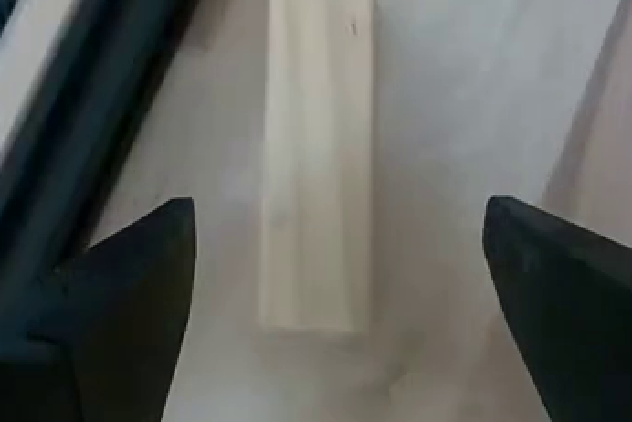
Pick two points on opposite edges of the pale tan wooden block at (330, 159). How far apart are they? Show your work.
True size ≈ 2.2 cm
Endpoints: (264, 158), (370, 161)
Size in the image = √((370 − 264)² + (161 − 158)²) = 106 px
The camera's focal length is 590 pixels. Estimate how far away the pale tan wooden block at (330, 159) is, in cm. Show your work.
Depth = focal length × true size ÷ size in the image = 590 × 2.2 ÷ 106 = 12.2 cm
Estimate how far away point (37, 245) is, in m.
0.130
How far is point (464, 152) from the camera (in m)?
0.132
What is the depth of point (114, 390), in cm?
7.0
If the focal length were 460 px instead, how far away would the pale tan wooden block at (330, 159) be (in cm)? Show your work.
Depth = focal length × true size ÷ size in the image = 460 × 2.2 ÷ 106 = 9.5 cm
